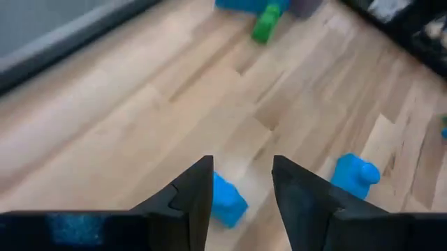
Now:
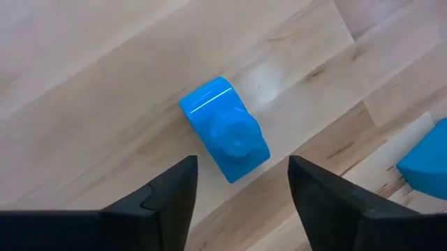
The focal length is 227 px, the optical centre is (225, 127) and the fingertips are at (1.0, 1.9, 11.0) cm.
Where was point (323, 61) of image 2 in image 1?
[259, 146]
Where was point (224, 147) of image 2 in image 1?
[222, 202]
